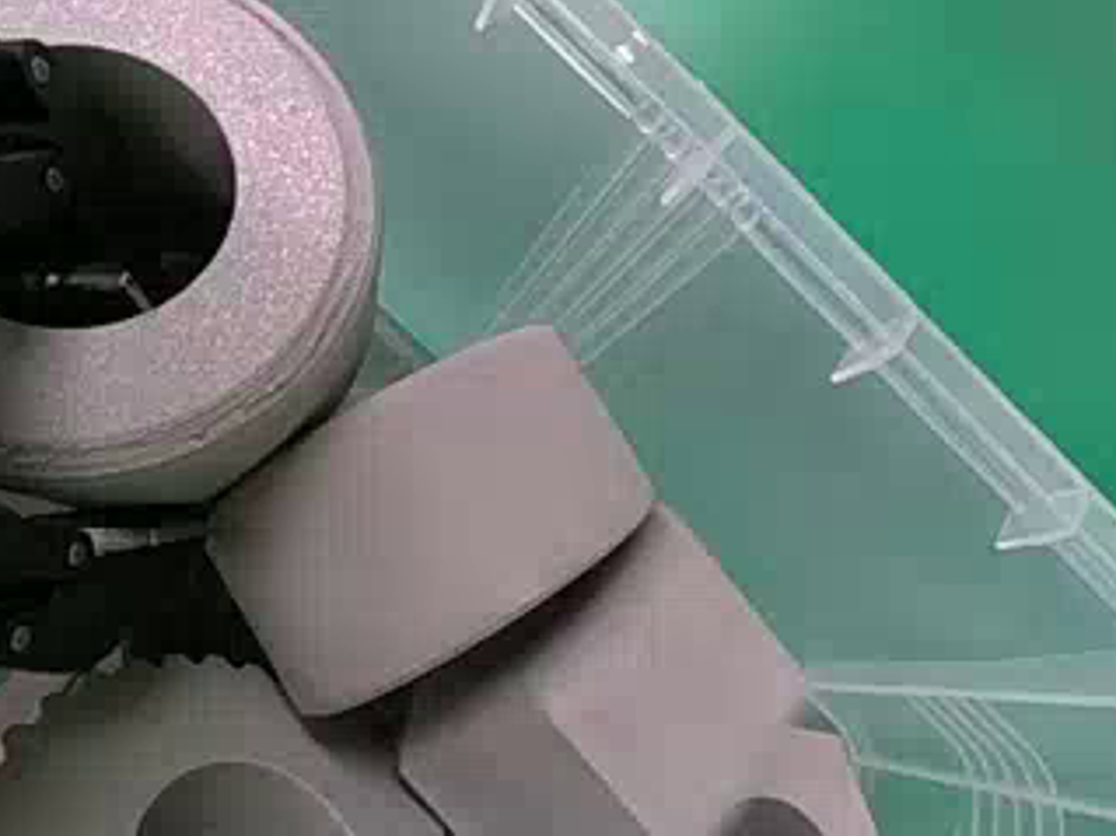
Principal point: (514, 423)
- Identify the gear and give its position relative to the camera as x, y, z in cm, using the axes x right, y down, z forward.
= (-6.6, 6.4, 14.4)
